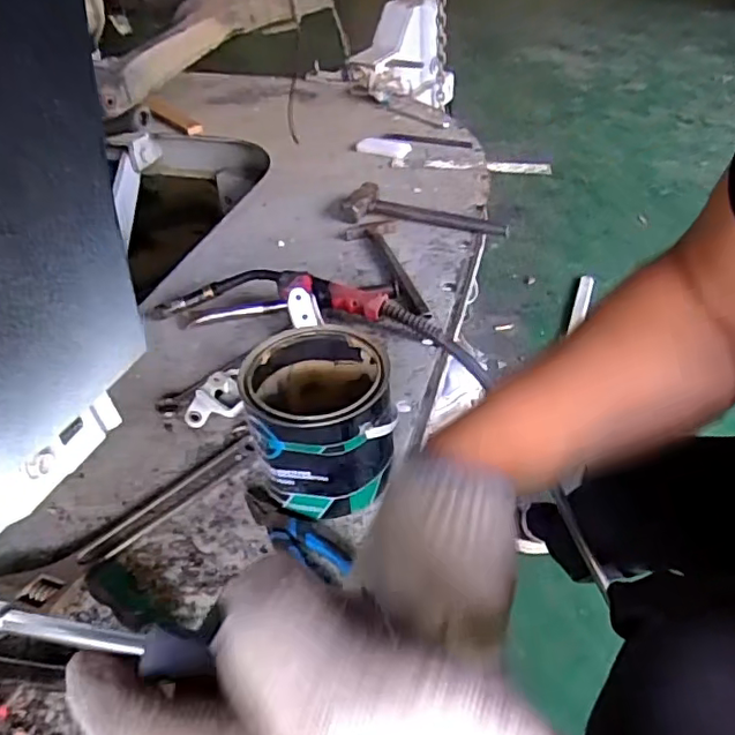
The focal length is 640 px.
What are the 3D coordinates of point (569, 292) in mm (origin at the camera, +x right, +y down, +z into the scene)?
(608, -225, 1889)

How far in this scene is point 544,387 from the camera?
13.96 inches

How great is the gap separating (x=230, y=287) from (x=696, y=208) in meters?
1.822

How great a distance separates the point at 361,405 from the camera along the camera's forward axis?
2.110 feet

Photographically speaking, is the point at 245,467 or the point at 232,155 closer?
the point at 245,467

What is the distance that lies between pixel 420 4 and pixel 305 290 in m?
1.554

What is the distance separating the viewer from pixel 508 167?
140.1cm

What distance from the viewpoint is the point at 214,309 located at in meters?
1.021

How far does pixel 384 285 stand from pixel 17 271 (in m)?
0.837

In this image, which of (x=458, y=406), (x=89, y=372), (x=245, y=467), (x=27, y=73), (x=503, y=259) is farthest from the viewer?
(x=503, y=259)

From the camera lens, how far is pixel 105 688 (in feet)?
0.710

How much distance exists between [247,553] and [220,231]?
725mm

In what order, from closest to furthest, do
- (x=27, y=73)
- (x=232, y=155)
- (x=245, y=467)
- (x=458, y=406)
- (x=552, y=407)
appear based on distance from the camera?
(x=27, y=73), (x=552, y=407), (x=245, y=467), (x=458, y=406), (x=232, y=155)

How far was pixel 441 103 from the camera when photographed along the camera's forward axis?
2.276 metres

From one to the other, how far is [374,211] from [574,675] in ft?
2.928

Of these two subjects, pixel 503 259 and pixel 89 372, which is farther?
pixel 503 259

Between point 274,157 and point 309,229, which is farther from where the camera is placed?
point 274,157

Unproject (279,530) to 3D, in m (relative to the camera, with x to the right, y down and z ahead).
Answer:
(-0.091, 0.173, 0.694)

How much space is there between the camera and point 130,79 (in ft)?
3.017

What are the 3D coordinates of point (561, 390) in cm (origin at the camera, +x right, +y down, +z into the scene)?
(11.0, 1.3, 35.6)

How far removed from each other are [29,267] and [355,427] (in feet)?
1.390

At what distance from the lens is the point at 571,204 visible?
7.385 feet

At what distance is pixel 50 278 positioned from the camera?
0.817ft
